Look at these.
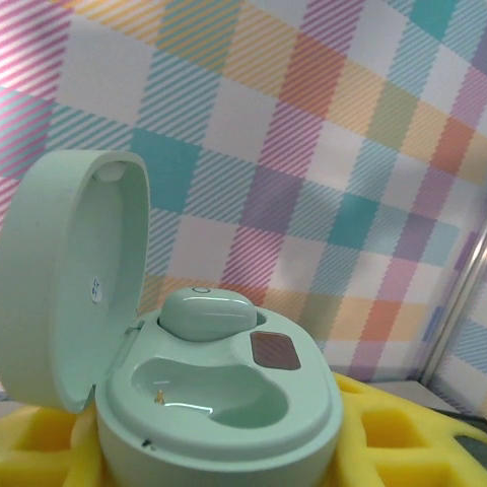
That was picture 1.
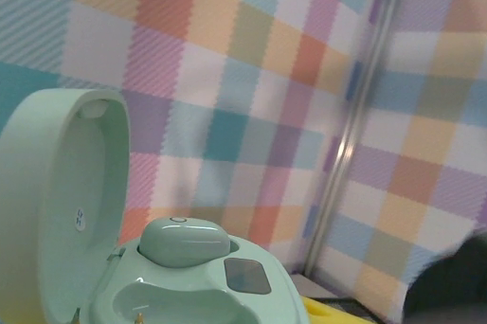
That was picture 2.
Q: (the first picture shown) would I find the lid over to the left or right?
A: left
